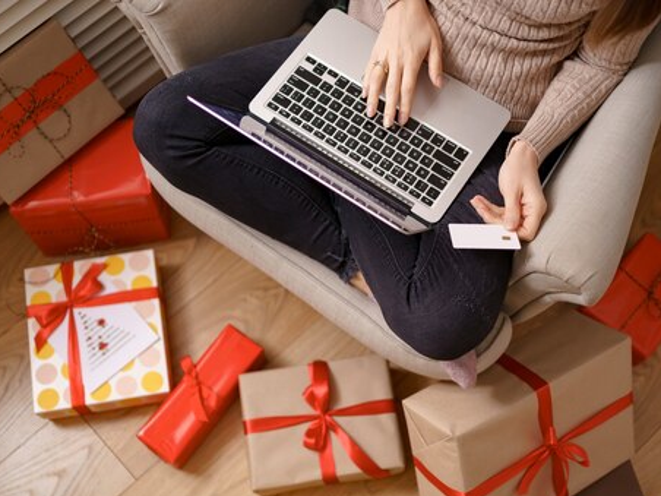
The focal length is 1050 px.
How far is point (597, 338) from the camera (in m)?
1.614
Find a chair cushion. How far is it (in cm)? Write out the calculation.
Location: (318, 284)
Endpoints: (142, 161), (481, 369)
Span in pixels = √((481 − 142)² + (369 − 161)²) = 398 px
Real span ≈ 61.0 cm
Distance = focal length × real span ÷ span in pixels = 1050 × 61.0 ÷ 398 = 160.9 cm
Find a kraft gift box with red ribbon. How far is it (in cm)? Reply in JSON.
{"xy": [524, 433], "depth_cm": 156.5}
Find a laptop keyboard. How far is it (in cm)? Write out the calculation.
Location: (366, 135)
Endpoints: (284, 84), (448, 182)
Span in pixels = √((448 − 284)² + (182 − 84)²) = 191 px
Real span ≈ 26.8 cm
Distance = focal length × real span ÷ span in pixels = 1050 × 26.8 ÷ 191 = 147.3 cm
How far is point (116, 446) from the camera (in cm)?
182.0
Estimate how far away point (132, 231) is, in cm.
186.9
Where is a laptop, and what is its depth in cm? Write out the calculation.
Location: (359, 141)
Endpoints: (189, 97), (473, 170)
Span in pixels = √((473 − 189)² + (170 − 97)²) = 293 px
Real span ≈ 41.2 cm
Distance = focal length × real span ÷ span in pixels = 1050 × 41.2 ÷ 293 = 147.6 cm
